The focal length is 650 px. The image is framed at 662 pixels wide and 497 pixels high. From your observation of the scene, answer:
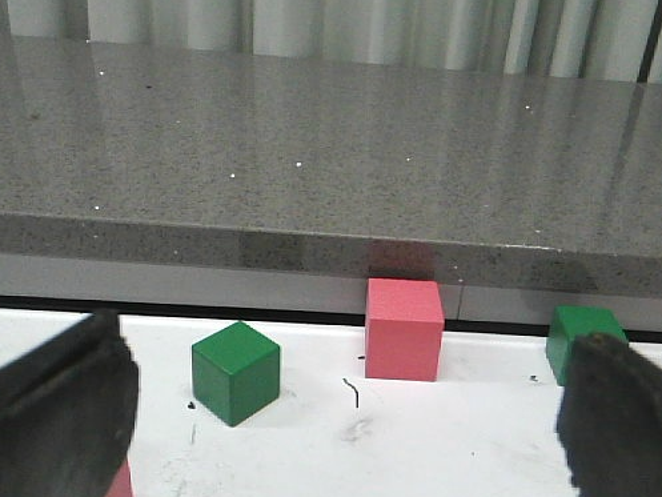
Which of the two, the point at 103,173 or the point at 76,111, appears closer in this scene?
the point at 103,173

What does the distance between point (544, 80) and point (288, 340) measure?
71.6 cm

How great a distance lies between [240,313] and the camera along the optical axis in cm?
61.4

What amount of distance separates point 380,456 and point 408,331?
0.317 ft

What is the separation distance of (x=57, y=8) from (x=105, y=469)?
3.943 feet

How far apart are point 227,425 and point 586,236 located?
0.345 meters

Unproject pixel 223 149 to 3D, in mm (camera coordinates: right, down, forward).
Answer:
(-118, -108, 717)

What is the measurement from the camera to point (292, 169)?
67.8cm

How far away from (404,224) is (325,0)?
669 millimetres

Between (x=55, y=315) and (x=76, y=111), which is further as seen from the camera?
(x=76, y=111)

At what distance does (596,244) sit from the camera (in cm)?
56.4

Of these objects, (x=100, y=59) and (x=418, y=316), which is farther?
(x=100, y=59)

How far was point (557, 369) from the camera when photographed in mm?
549

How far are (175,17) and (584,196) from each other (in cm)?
78.1

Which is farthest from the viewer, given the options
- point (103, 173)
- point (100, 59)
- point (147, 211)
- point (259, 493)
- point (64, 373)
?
point (100, 59)

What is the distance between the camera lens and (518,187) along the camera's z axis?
66.6cm

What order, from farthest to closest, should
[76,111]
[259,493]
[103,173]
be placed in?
[76,111], [103,173], [259,493]

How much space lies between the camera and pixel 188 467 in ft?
1.510

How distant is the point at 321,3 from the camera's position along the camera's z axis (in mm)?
1110

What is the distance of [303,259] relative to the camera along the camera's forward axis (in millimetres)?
575

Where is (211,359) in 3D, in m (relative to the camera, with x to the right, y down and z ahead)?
(-0.086, 0.080, 0.484)

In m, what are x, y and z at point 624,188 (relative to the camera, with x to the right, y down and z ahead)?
(0.310, -0.063, 0.677)

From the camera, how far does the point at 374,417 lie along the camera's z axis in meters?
0.506
